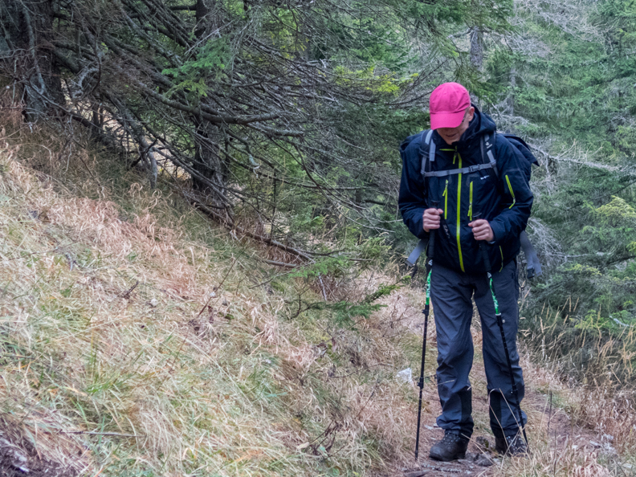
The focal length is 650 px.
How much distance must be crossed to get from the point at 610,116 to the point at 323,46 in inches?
543

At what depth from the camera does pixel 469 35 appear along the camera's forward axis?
50.5 feet

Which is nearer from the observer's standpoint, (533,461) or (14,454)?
(14,454)

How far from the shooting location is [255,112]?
7.04m

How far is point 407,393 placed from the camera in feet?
19.1

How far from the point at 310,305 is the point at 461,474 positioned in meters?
1.87

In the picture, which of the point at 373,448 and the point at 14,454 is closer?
the point at 14,454

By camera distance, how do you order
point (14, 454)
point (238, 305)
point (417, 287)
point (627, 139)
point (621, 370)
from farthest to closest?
point (627, 139), point (417, 287), point (621, 370), point (238, 305), point (14, 454)

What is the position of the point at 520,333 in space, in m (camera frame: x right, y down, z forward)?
(3.54, 1.66, 11.25)

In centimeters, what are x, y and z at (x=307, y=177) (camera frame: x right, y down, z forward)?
(-12, -70, 738)

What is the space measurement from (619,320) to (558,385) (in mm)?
3591

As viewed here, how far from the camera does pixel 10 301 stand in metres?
3.44

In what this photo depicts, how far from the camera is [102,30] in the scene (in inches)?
271

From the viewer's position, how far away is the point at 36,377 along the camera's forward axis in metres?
3.01

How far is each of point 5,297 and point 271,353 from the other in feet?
6.42

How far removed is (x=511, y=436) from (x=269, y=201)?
392cm

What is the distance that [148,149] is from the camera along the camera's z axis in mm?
6982

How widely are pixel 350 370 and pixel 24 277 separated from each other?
2763 millimetres

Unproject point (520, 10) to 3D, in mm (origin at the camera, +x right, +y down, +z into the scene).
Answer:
(4908, -5528, 15413)

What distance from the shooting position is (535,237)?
15871 mm

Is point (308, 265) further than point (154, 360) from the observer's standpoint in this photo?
Yes

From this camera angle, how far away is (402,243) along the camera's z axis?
519 inches

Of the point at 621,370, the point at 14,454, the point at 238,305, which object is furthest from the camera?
the point at 621,370
